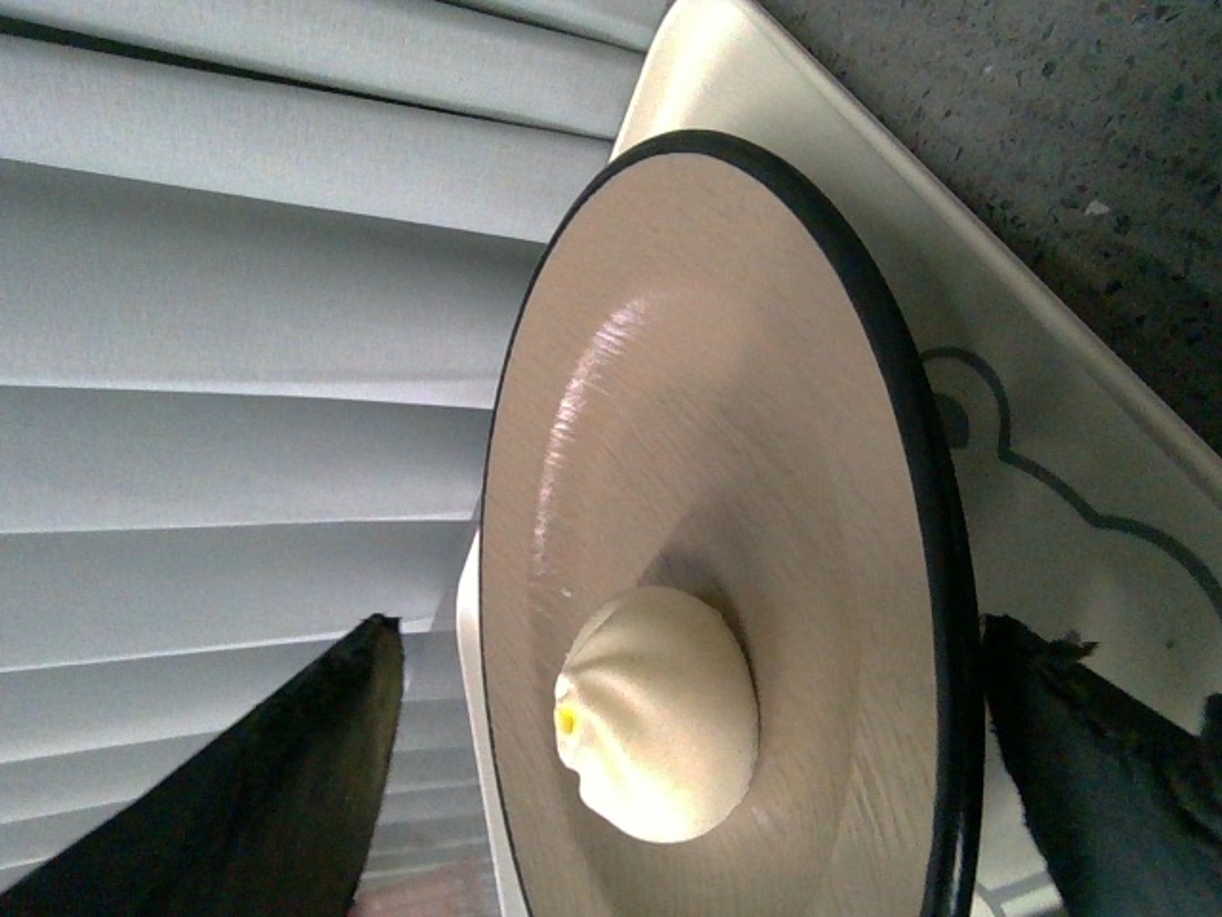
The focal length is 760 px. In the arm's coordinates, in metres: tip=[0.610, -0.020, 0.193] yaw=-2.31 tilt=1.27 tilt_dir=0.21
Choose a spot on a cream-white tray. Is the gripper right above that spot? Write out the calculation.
Cream-white tray: pixel (1070, 461)
Going straight down, the gripper lands at: (1060, 618)
Offset right in the image ≈ 0.002 m
Offset up in the image ≈ 0.026 m
Image right, in the arm's axes = (cos(yaw), sin(yaw)) = (cos(-2.31), sin(-2.31)) = (-0.674, -0.739)
Image up, in the arm's axes = (-sin(yaw), cos(yaw)) = (0.739, -0.674)
Move = offset right × image right + offset up × image up = 0.002 × (-0.674, -0.739) + 0.026 × (0.739, -0.674) = (0.018, -0.019) m
Goal = tip + move = (0.610, -0.020) + (0.018, -0.019) = (0.628, -0.039) m
Distance to move = √(0.018² + (-0.019)²) = 0.026 m
Lined up (within 0.02 m)? 0.026 ≥ 0.02, so no
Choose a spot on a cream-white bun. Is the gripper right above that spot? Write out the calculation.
Cream-white bun: pixel (659, 713)
Going straight down, the gripper lands at: (1060, 618)
Offset right in the image ≈ -0.057 m
Offset up in the image ≈ -0.026 m
Image right, in the arm's axes = (cos(yaw), sin(yaw)) = (cos(-2.31), sin(-2.31)) = (-0.674, -0.739)
Image up, in the arm's axes = (-sin(yaw), cos(yaw)) = (0.739, -0.674)
Move = offset right × image right + offset up × image up = -0.057 × (-0.674, -0.739) + (-0.026) × (0.739, -0.674) = (0.019, 0.060) m
Goal = tip + move = (0.610, -0.020) + (0.019, 0.060) = (0.629, 0.040) m
Distance to move = √(0.019² + 0.060²) = 0.063 m
Lined up (within 0.02 m)? 0.063 ≥ 0.02, so no
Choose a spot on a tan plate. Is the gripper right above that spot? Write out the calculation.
Tan plate: pixel (764, 383)
Going straight down, the gripper lands at: (1060, 618)
Offset right in the image ≈ -0.049 m
Offset up in the image ≈ 0.045 m
Image right, in the arm's axes = (cos(yaw), sin(yaw)) = (cos(-2.31), sin(-2.31)) = (-0.674, -0.739)
Image up, in the arm's axes = (-sin(yaw), cos(yaw)) = (0.739, -0.674)
Move = offset right × image right + offset up × image up = -0.049 × (-0.674, -0.739) + 0.045 × (0.739, -0.674) = (0.066, 0.006) m
Goal = tip + move = (0.610, -0.020) + (0.066, 0.006) = (0.676, -0.014) m
Distance to move = √(0.066² + 0.006²) = 0.066 m
Lined up (within 0.02 m)? 0.066 ≥ 0.02, so no
